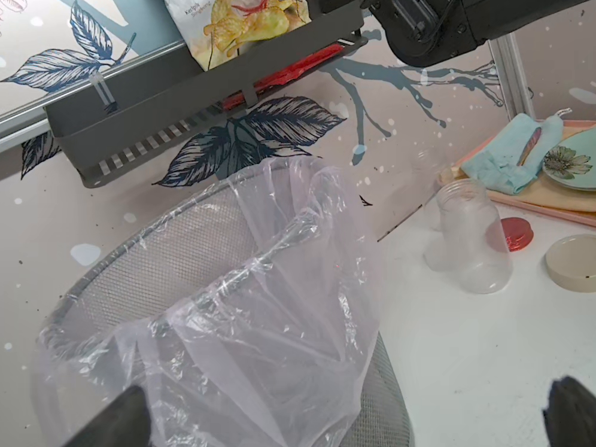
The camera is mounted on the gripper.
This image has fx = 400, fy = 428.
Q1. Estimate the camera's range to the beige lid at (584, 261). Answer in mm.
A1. Around 458 millimeters.

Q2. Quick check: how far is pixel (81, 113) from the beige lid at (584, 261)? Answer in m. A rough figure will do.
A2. I'd say 0.63 meters.

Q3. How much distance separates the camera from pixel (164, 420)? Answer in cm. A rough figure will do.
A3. Looks like 20 centimeters.

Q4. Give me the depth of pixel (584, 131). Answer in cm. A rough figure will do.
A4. Roughly 66 centimeters from the viewpoint.

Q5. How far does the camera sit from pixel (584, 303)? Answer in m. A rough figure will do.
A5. Somewhere near 0.43 meters.

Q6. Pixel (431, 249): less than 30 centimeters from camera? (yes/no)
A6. No.

